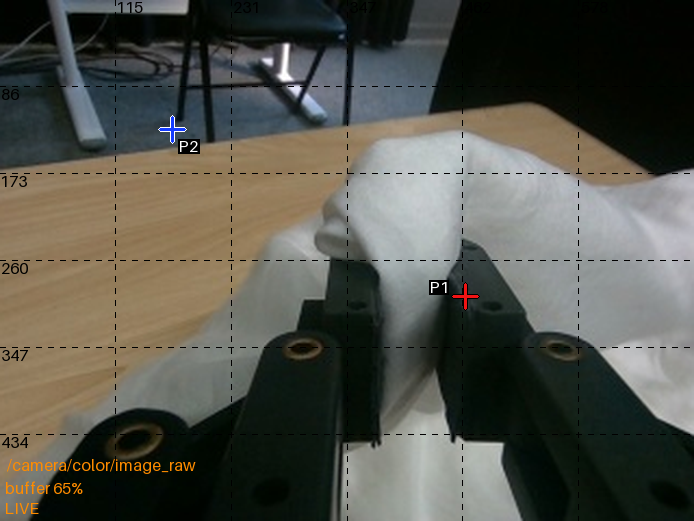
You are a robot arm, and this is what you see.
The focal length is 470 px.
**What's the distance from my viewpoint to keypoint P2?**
Roughly 1570 mm

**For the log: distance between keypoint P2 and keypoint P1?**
Roughly 1663 mm

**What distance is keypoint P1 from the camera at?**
Roughly 81 mm

